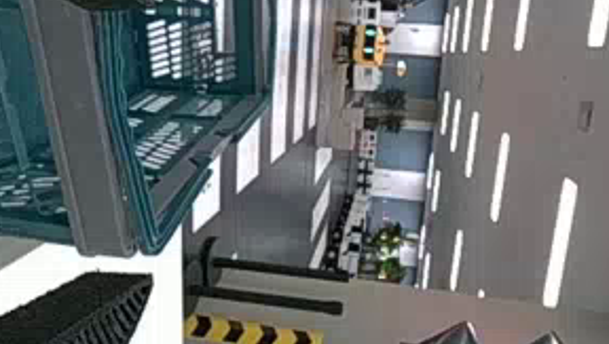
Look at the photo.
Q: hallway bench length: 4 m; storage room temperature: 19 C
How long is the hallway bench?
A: 4 m
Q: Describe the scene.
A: The view is turned sideways and shows a large indoor space with a shiny gray floor and rows of bright strip lights on the ceiling. Teal plastic crates are close to the camera, with a yellow and black striped strip near the edge. Plants and an orange machine or object are in the background.
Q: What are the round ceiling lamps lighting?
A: The ceiling lights are long strips, not round lamps, and they light a large indoor space.
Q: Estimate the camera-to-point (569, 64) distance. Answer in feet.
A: 13.6 feet.
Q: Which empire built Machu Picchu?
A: The Inca Empire built Machu Picchu.
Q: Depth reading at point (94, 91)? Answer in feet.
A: 0.7 feet.
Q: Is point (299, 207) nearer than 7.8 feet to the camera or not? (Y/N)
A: N.
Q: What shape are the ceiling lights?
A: They are long, thin rectangles.
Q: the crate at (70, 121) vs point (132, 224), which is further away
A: Point (132, 224).
